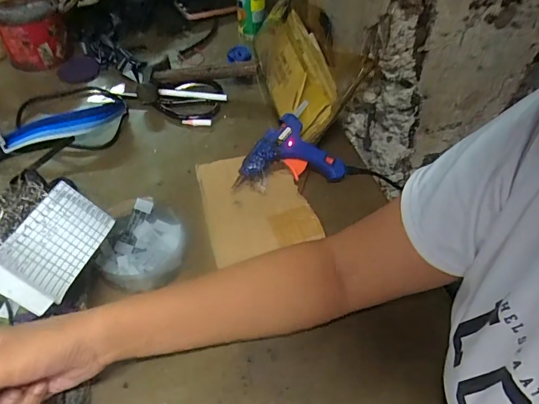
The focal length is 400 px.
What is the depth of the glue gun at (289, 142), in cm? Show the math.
Edges: (238, 171), (346, 171)
Real span ≈ 13.5 cm
Span in pixels = 346 - 238 = 108 px
Distance = focal length * real span / span in pixels = 400 * 13.5 / 108 = 50.0 cm
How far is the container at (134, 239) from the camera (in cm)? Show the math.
Edges: (168, 207), (121, 288)
Real span ≈ 10.2 cm
Span in pixels = sqrt((168 - 121)^2 + (288 - 207)^2) = 94 px
Distance = focal length * real span / span in pixels = 400 * 10.2 / 94 = 43.4 cm
